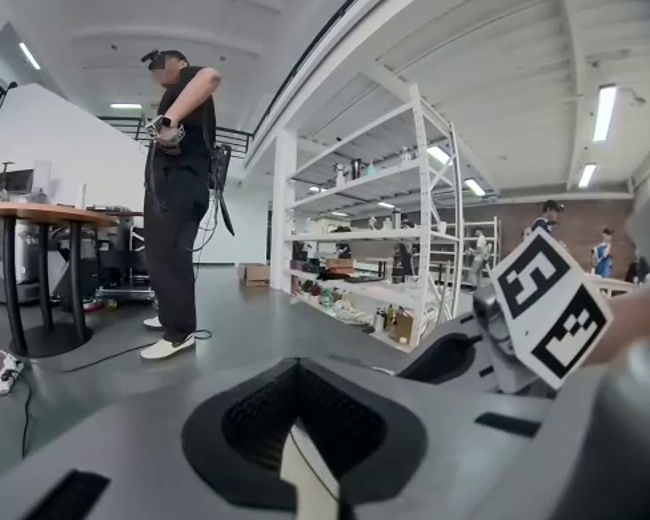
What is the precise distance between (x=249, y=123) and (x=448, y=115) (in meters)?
6.09

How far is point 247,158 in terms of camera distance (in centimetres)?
405.5

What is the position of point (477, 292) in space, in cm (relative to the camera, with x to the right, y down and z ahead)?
(13.9, 2.9, 16.4)

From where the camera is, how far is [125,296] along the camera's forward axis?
113.5cm

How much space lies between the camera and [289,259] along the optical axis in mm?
2719

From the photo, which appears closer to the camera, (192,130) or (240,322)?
(192,130)

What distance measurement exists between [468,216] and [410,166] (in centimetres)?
546.0

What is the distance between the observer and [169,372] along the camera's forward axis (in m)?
0.68

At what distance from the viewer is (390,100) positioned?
2.24 m

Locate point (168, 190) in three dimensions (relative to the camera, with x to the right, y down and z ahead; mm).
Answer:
(-711, -329, 726)

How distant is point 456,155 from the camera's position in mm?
1419

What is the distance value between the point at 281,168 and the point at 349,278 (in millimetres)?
1813

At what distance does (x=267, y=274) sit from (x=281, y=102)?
2517 mm

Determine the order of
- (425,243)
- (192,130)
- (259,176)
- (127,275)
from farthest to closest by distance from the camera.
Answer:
(259,176) → (127,275) → (425,243) → (192,130)

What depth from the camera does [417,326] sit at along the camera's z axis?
1.14 metres

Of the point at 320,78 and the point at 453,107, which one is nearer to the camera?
the point at 320,78

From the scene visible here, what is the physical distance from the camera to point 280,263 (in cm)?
264.5

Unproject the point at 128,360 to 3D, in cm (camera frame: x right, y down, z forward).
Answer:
(-94.6, 51.2, 64.5)

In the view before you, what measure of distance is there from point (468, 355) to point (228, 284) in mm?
3128

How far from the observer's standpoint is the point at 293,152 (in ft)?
8.80

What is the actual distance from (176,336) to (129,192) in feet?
9.35

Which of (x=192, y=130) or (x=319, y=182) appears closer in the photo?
(x=192, y=130)

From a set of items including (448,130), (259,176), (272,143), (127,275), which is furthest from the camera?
(259,176)
